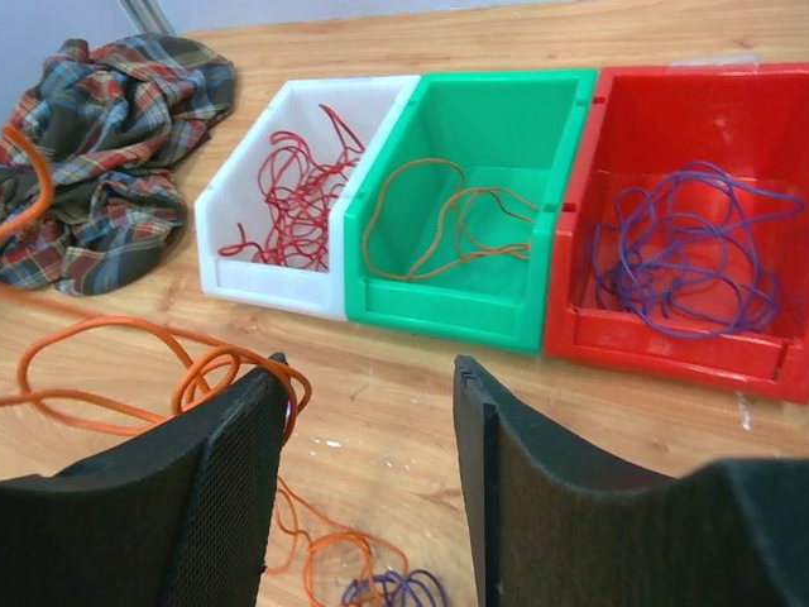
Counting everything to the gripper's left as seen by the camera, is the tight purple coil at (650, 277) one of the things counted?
No
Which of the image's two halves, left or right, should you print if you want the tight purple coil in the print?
Right
